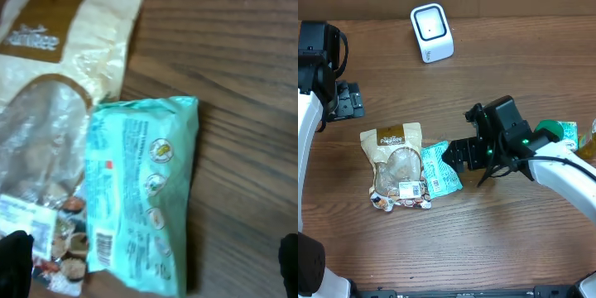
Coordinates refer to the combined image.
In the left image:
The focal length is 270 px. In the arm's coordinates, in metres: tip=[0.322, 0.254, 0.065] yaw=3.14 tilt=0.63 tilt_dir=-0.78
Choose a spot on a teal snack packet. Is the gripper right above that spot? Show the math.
Teal snack packet: pixel (137, 190)
Spot straight below the gripper: (218, 207)
Gap right in the picture ≈ -0.038 m
Gap up in the picture ≈ 0.011 m
Picture right, in the arm's axes = (cos(yaw), sin(yaw)) = (cos(3.14), sin(3.14)) = (-1.000, 0.002)
Picture up, in the arm's axes = (-sin(yaw), cos(yaw)) = (-0.002, -1.000)
Move = gap right × picture right + gap up × picture up = -0.038 × (-1.000, 0.002) + 0.011 × (-0.002, -1.000) = (0.038, -0.011) m
New position = tip + move = (0.322, 0.254) + (0.038, -0.011) = (0.360, 0.243) m
Distance to move = √(0.038² + (-0.011)²) = 0.040 m
Lined up (within 0.02 m)? 0.040 ≥ 0.02, so no
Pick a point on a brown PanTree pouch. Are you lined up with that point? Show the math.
Brown PanTree pouch: pixel (42, 124)
Spot straight below the gripper: (218, 207)
Gap right in the picture ≈ -0.128 m
Gap up in the picture ≈ 0.052 m
Picture right, in the arm's axes = (cos(yaw), sin(yaw)) = (cos(3.14), sin(3.14)) = (-1.000, 0.002)
Picture up, in the arm's axes = (-sin(yaw), cos(yaw)) = (-0.002, -1.000)
Move = gap right × picture right + gap up × picture up = -0.128 × (-1.000, 0.002) + 0.052 × (-0.002, -1.000) = (0.128, -0.052) m
New position = tip + move = (0.322, 0.254) + (0.128, -0.052) = (0.450, 0.202) m
Distance to move = √(0.128² + (-0.052)²) = 0.138 m
Lined up (within 0.02 m)? 0.138 ≥ 0.02, so no
